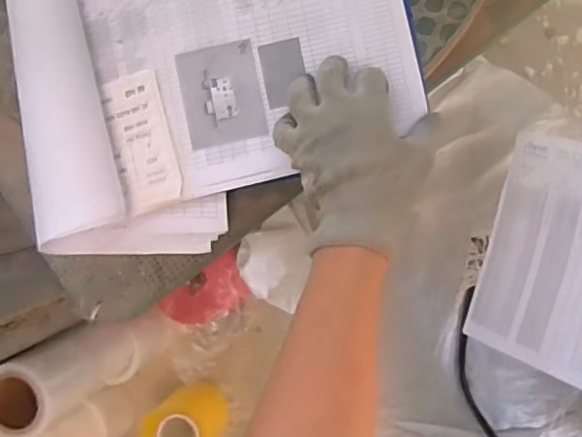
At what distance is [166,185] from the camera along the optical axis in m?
0.490

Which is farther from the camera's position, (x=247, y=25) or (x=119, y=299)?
(x=119, y=299)

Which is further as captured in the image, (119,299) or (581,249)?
(119,299)

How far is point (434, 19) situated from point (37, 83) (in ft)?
1.042

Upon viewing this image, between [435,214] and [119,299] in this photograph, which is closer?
[119,299]

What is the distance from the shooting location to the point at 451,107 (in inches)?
28.69

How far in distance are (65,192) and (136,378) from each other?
2.911 ft

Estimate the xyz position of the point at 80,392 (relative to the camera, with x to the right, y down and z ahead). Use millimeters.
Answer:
(-308, 258, 1002)

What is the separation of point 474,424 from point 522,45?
2.213 ft

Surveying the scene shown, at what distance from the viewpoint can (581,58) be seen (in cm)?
95.6

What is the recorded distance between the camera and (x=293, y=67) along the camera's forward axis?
455 millimetres

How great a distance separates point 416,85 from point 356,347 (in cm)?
20.8

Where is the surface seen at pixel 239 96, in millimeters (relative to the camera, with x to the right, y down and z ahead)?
(-40, -103, 471)

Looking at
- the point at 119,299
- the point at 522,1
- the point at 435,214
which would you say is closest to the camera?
the point at 522,1

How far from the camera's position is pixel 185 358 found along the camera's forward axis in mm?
1149

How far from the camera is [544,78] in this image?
0.982 meters

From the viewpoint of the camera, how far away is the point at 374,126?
369 mm

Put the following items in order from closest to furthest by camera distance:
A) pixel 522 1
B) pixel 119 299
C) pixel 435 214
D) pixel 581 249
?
1. pixel 522 1
2. pixel 581 249
3. pixel 119 299
4. pixel 435 214

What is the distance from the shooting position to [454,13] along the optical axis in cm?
42.0

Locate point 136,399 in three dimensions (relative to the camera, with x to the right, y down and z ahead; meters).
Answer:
(-0.297, 0.357, 1.306)

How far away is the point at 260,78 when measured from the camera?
1.521 feet

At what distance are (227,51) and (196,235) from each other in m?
0.158

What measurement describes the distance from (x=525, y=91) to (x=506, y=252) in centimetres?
34.1
